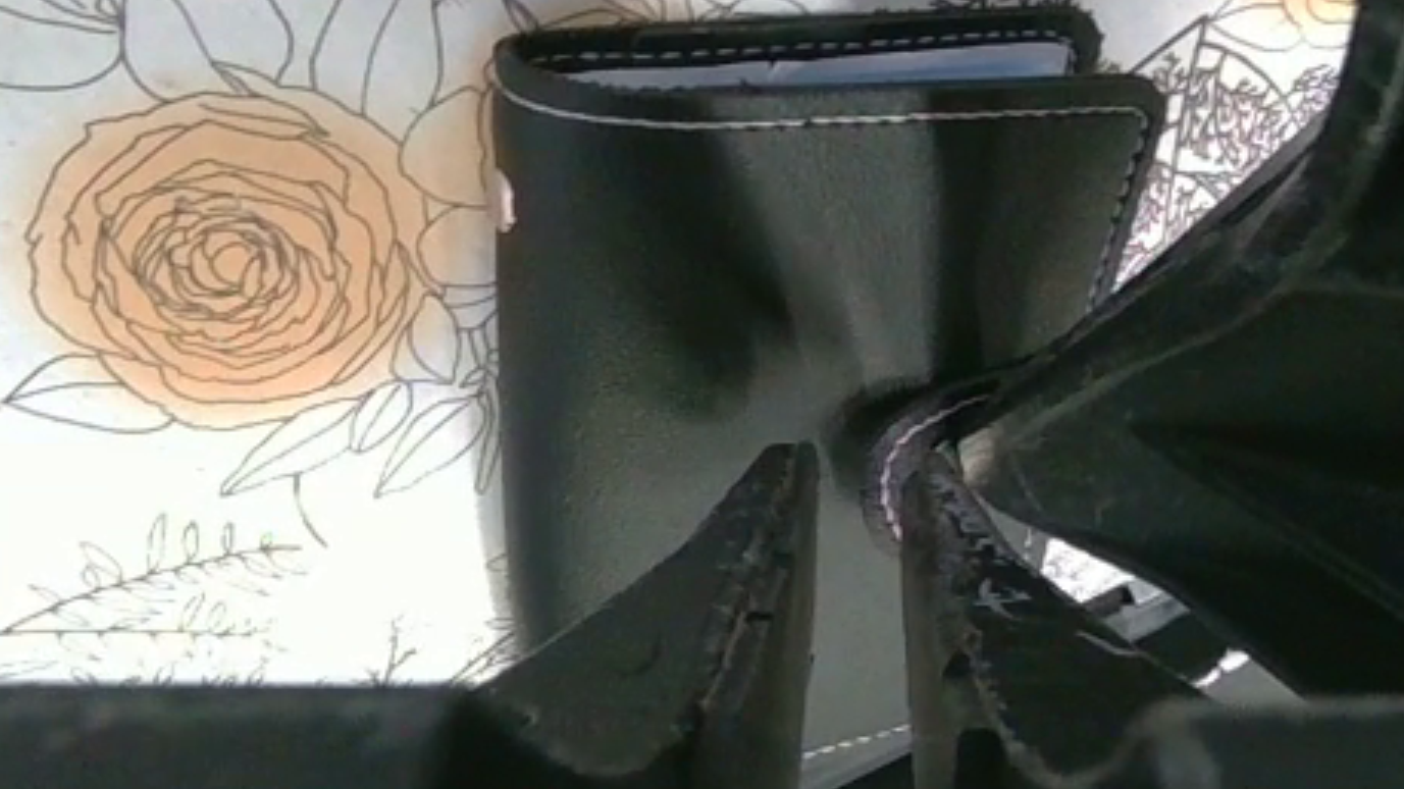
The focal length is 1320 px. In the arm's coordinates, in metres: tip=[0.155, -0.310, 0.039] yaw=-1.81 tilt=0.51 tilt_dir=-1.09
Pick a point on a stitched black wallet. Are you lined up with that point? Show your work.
Stitched black wallet: pixel (815, 197)
Where the gripper would land: (814, 416)
Error right in the image: about 0.000 m
Error up in the image: about 0.030 m
Image right, in the arm's axes = (cos(yaw), sin(yaw)) = (cos(-1.81), sin(-1.81)) = (-0.237, -0.972)
Image up, in the arm's axes = (-sin(yaw), cos(yaw)) = (0.972, -0.237)
Move = error right * image right + error up * image up = 0.000 * (-0.237, -0.972) + 0.030 * (0.972, -0.237) = (0.029, -0.007) m
Goal = tip + move = (0.155, -0.310) + (0.029, -0.007) = (0.184, -0.317) m
Length of the move = sqrt(0.029^2 + (-0.007)^2) = 0.030 m
Lined up (within 0.02 m)? 0.030 >= 0.02, so no
